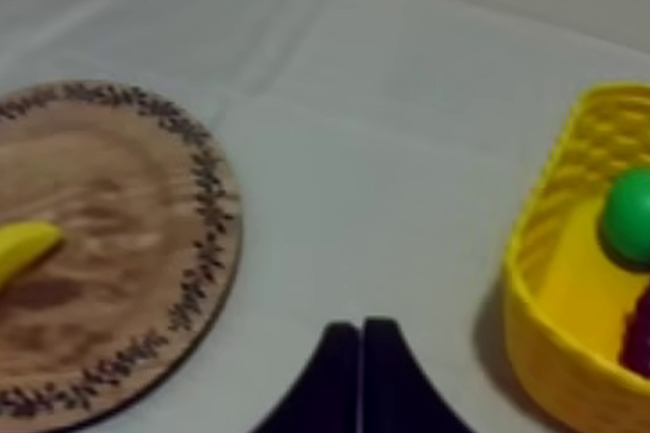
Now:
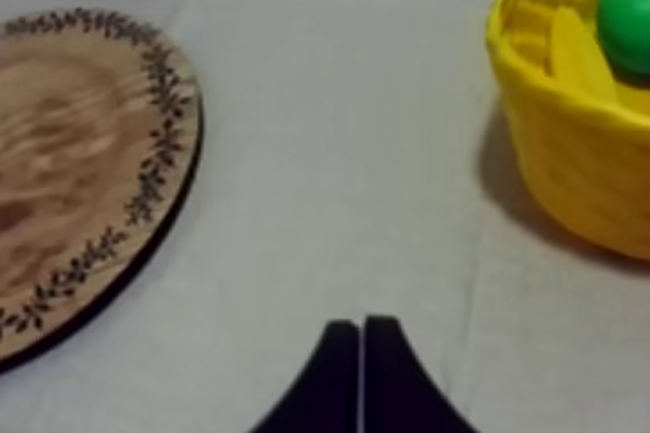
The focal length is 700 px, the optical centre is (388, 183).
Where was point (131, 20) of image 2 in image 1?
[184, 115]
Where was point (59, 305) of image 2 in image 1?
[105, 392]
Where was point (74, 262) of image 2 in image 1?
[119, 354]
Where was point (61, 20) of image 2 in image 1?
[118, 96]
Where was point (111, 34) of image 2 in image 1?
[165, 126]
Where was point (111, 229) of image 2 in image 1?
[154, 331]
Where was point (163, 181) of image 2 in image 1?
[203, 295]
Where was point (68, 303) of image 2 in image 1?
[113, 392]
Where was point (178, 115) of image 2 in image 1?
[220, 230]
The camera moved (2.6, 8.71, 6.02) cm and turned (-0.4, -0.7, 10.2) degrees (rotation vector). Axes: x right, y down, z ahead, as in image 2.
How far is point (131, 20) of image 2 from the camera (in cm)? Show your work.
In image 1: (184, 115)
Lens distortion: too large to triangulate
Depth ≈ 46.4 cm
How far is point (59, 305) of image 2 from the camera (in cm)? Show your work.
In image 1: (105, 392)
Lens distortion: too large to triangulate
Depth ≈ 31.4 cm
